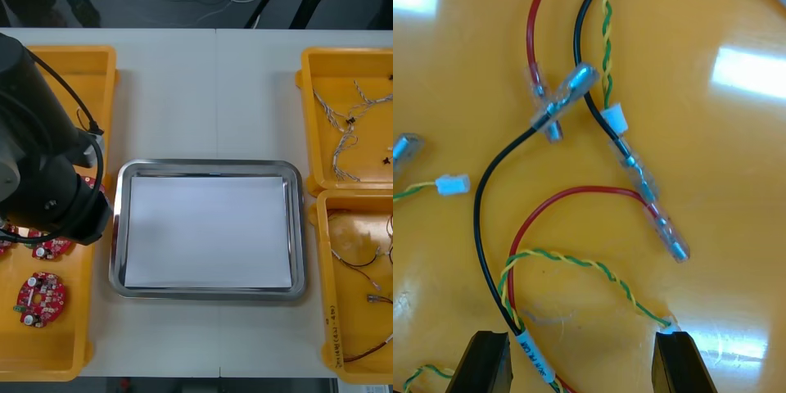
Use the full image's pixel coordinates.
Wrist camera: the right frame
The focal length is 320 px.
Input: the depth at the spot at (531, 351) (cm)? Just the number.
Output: 11.5
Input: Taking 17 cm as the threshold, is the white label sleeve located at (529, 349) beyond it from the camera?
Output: No.
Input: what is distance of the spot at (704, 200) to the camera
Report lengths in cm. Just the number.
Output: 10.7
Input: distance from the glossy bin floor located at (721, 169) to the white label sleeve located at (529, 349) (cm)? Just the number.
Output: 9.0
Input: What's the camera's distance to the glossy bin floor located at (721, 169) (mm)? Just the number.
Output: 104
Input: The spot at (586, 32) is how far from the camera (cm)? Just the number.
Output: 8.9
